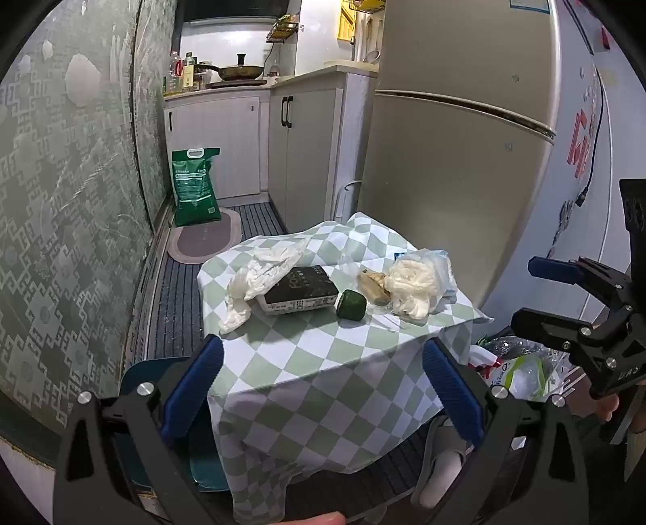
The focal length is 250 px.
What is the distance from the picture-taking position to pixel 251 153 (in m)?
1.28

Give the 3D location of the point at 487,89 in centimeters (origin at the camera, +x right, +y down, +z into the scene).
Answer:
(22.6, -24.2, 21.2)

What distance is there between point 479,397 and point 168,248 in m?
1.25

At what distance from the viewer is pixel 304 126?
0.71 m

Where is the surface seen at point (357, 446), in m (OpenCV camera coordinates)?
(0.038, 0.184, 0.204)

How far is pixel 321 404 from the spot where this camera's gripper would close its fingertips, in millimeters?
99

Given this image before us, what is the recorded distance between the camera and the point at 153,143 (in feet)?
3.10

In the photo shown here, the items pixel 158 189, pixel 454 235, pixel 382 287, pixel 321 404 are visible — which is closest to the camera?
pixel 321 404

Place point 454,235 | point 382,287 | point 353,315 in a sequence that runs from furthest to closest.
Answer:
point 454,235
point 382,287
point 353,315

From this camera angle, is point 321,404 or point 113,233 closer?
point 321,404

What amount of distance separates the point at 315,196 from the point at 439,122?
460 millimetres

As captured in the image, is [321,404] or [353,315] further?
[353,315]

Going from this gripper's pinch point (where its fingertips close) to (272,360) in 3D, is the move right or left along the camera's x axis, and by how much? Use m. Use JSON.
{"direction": "left", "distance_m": 0.040}

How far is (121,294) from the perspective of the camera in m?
0.53

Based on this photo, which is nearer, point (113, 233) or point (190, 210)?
point (113, 233)

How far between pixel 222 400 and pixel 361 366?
0.376 feet

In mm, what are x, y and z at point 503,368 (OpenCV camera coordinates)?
(427, 238, 428)

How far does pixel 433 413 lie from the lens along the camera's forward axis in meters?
0.26

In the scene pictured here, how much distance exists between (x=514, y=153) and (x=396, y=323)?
261mm

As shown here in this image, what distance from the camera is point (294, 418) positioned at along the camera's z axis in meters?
0.18

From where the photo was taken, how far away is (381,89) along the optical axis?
0.43 m

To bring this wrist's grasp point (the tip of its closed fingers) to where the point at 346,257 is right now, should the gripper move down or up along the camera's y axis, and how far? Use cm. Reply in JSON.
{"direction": "up", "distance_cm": 4.7}

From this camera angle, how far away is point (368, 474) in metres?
0.42

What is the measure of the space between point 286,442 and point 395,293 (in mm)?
182

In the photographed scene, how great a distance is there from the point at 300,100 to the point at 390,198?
0.51 m

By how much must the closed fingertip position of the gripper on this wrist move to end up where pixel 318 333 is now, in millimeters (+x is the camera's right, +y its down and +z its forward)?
(-2, 27, 97)

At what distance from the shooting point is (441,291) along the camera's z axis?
0.24 m
